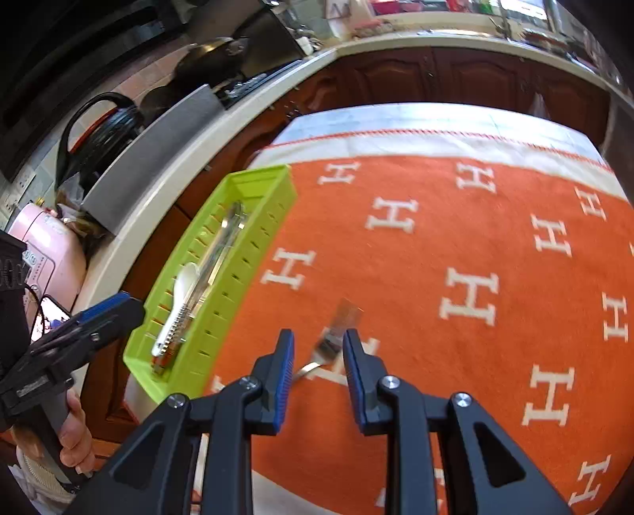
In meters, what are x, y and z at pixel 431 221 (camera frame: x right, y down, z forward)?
(0.110, -0.050, 0.213)

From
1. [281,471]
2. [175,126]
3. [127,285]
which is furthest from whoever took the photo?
[175,126]

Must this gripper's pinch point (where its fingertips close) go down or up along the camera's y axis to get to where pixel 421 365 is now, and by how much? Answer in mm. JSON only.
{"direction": "down", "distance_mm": 30}

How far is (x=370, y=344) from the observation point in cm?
17.8

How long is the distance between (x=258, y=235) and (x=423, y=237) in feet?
0.55

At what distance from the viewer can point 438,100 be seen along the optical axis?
2.112ft

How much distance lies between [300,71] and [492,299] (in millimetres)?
702

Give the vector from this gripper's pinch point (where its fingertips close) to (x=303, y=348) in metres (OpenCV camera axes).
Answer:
(-0.013, 0.026, 0.067)

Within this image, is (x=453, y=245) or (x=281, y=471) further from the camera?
(x=453, y=245)

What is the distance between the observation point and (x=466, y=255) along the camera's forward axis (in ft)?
0.60

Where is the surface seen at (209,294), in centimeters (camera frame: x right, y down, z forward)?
(-9.8, 1.9, 20.4)

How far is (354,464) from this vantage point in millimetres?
132

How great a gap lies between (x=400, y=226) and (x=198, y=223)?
25.4cm

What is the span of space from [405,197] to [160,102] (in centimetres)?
96.5

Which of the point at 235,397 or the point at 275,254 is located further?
the point at 275,254

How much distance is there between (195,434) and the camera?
6.3cm

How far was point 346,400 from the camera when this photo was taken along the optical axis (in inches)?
6.35

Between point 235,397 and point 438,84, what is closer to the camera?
point 235,397

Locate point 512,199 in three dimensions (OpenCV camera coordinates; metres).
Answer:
(0.207, -0.079, 0.188)

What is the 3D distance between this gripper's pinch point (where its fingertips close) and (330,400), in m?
0.07

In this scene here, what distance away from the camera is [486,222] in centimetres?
18.9

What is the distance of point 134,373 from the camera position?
19.3 centimetres

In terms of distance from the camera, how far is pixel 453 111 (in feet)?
1.02

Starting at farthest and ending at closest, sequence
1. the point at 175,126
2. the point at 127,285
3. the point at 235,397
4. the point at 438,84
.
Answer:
the point at 438,84 → the point at 175,126 → the point at 127,285 → the point at 235,397

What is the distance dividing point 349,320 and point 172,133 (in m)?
0.45

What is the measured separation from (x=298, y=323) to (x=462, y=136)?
33.3 centimetres

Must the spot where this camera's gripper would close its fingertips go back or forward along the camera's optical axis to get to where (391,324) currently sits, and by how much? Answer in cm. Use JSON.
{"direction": "forward", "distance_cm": 5.1}
